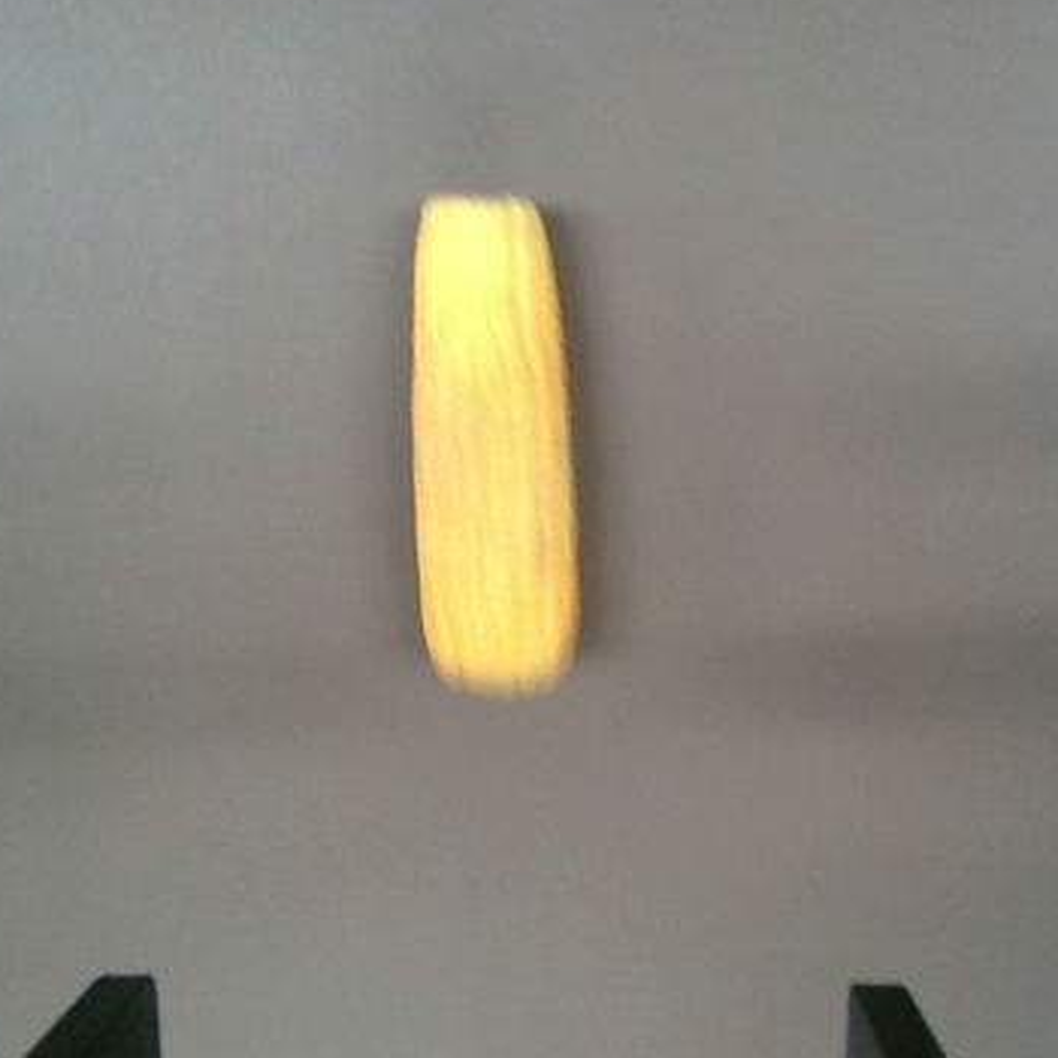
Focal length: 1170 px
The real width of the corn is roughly 5 cm.
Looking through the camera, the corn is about 35 cm away.
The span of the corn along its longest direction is 15 cm.
